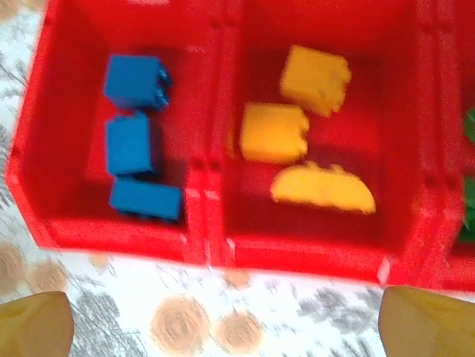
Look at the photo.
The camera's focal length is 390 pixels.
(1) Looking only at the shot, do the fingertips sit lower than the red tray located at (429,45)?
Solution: yes
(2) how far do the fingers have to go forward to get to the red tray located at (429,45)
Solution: approximately 15.3 centimeters
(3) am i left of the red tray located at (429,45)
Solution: yes
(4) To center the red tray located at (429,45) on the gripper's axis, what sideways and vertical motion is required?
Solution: 11.6 centimeters right, 3.8 centimeters up
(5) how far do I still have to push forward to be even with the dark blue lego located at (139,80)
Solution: approximately 21.2 centimeters
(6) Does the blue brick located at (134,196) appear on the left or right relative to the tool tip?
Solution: left
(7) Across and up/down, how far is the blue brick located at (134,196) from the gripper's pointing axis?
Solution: 5.8 centimeters left, 6.2 centimeters down
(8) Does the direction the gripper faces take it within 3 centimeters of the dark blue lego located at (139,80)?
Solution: no
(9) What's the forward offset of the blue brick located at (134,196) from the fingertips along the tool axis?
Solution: approximately 16.0 centimeters
